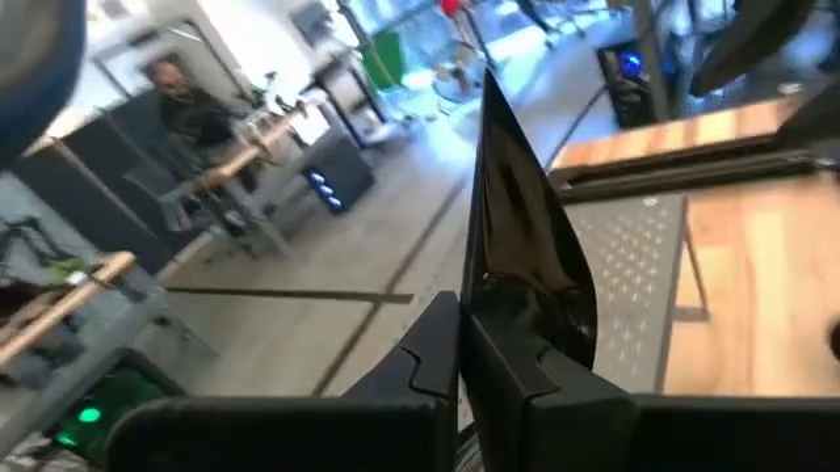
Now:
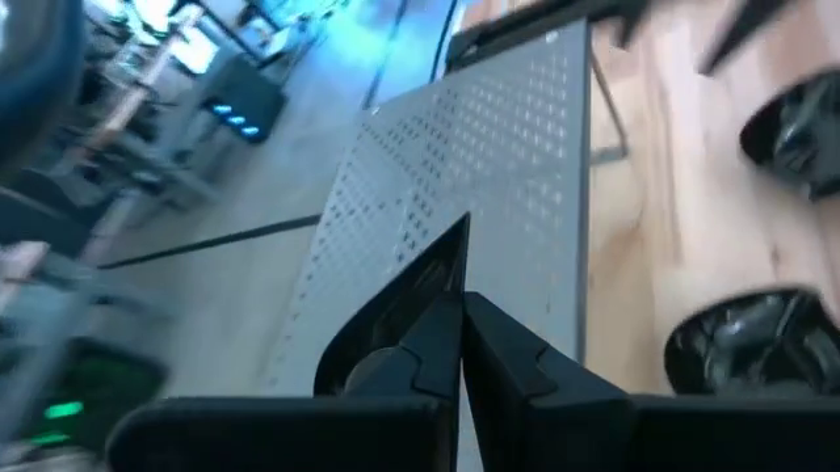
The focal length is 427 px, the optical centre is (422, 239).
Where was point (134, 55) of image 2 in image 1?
[261, 119]
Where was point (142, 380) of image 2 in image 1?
hidden
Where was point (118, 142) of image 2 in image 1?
[224, 185]
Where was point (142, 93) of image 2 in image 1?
[257, 151]
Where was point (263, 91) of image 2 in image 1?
[356, 170]
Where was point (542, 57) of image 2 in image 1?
[638, 215]
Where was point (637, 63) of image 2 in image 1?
[726, 235]
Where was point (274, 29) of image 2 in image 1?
[381, 120]
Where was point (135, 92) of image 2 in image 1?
[253, 149]
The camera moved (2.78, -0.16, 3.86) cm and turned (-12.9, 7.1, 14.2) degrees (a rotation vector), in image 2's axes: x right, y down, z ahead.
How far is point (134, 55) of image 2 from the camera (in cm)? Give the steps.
Match in image 1: (261, 119)
Lens distortion: small
Without the rotation = (261, 119) rotated by (12.9, -7.1, -14.2) degrees = (138, 55)
Shift in x = 138 − 134 = 4 px, too small to triangulate
Depth by eye ≈ 296.7 cm
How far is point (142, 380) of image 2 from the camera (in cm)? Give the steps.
Match in image 1: hidden, so can't triangulate
Depth by eye ≈ 214.8 cm
